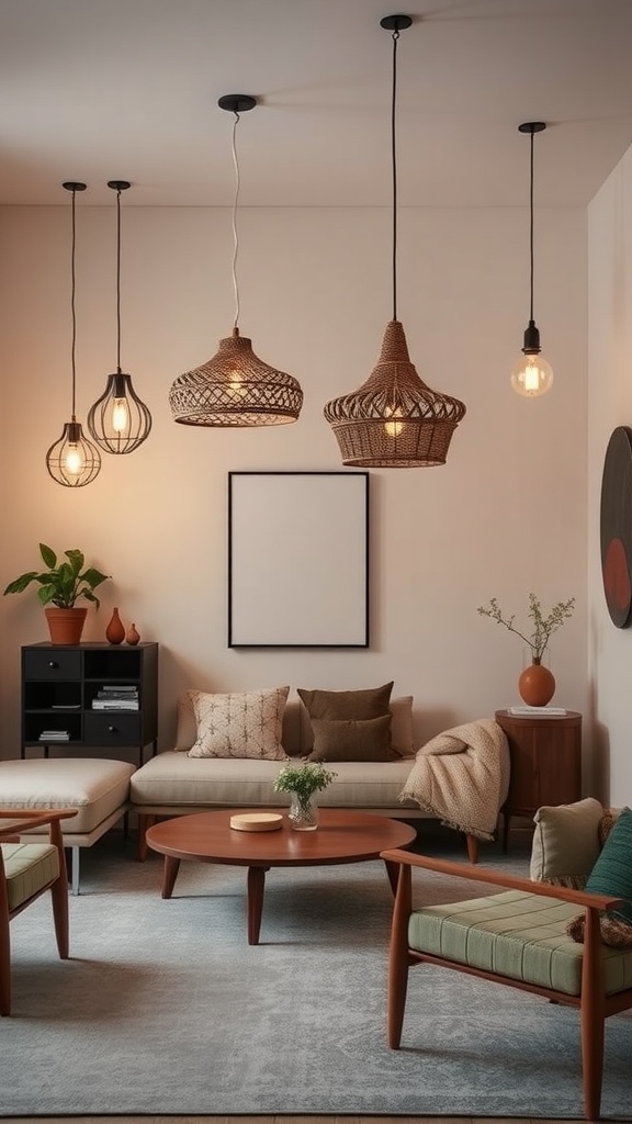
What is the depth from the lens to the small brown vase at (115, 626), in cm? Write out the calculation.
Edge pixels: (115, 607), (115, 645)
Actual size across the view ≈ 20.8 cm
Size in pixels = 645 − 607 = 38 px
Focal length ≈ 1240 px
Depth = focal length × actual size / size in pixels = 1240 × 20.8 / 38 = 678.7 cm
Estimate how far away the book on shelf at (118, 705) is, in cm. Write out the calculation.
Edge pixels: (91, 704), (139, 705)
Actual size across the view ≈ 25.1 cm
Size in pixels = √((139 − 91)² + (705 − 704)²) = 48 px
Depth = focal length × actual size / size in pixels = 1240 × 25.1 / 48 = 648.4 cm
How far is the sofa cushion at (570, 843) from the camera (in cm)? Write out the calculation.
Edge pixels: (581, 800), (581, 888)
Actual size across the view ≈ 29.0 cm
Size in pixels = 888 − 800 = 88 px
Depth = focal length × actual size / size in pixels = 1240 × 29.0 / 88 = 408.6 cm
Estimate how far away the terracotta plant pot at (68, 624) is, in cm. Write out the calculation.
Edge pixels: (44, 612), (87, 612)
Actual size across the view ≈ 23.1 cm
Size in pixels = 87 − 44 = 43 px
Depth = focal length × actual size / size in pixels = 1240 × 23.1 / 43 = 666.1 cm
